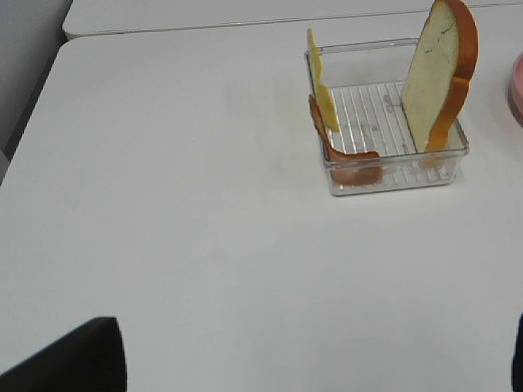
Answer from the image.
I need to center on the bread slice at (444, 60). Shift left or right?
Confirmed: right.
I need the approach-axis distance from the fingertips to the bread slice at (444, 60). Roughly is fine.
I'd say 36 centimeters.
